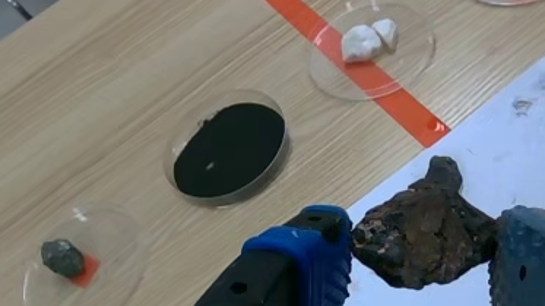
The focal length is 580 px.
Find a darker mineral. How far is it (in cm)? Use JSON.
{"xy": [425, 236], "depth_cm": 14.4}
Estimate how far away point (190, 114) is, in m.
0.414
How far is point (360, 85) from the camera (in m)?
0.389
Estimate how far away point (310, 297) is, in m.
0.125
